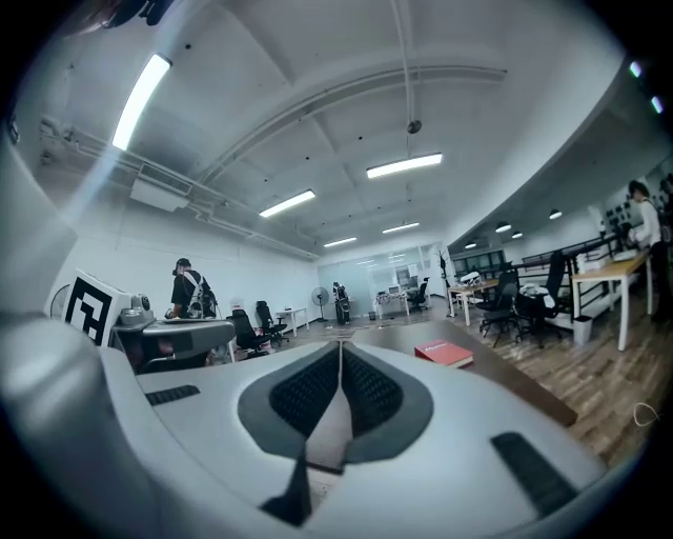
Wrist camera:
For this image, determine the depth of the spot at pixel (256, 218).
386.6 centimetres
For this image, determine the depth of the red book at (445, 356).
53.3 centimetres
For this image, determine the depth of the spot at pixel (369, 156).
266.1 centimetres
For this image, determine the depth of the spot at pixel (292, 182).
309.0 centimetres
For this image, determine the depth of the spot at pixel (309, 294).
594.7 centimetres
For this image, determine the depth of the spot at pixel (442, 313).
381.8 centimetres
